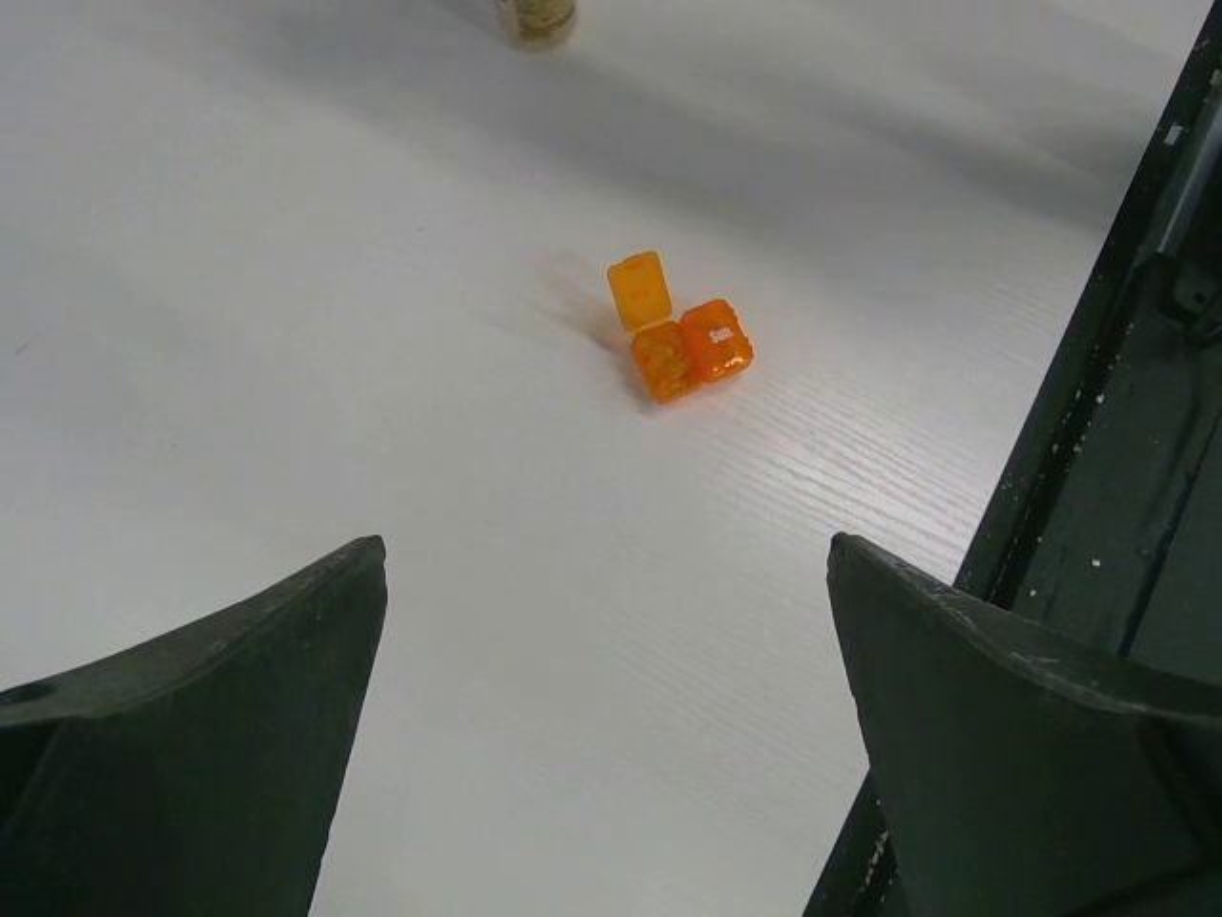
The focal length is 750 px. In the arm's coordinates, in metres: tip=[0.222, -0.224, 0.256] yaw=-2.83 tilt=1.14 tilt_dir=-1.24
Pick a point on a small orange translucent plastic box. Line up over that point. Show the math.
Small orange translucent plastic box: at (701, 348)
Spot straight below the gripper: (633, 618)
Gap right in the image ≈ 0.038 m
Gap up in the image ≈ 0.139 m
Image right, in the arm's axes = (cos(yaw), sin(yaw)) = (cos(-2.83), sin(-2.83)) = (-0.952, -0.307)
Image up, in the arm's axes = (-sin(yaw), cos(yaw)) = (0.307, -0.952)
Move = gap right * image right + gap up * image up = 0.038 * (-0.952, -0.307) + 0.139 * (0.307, -0.952) = (0.006, -0.144) m
Goal = tip + move = (0.222, -0.224) + (0.006, -0.144) = (0.228, -0.368) m
Distance to move = sqrt(0.006^2 + (-0.144)^2) = 0.144 m
Lined up before the move (within 0.02 m)? 0.144 >= 0.02, so no
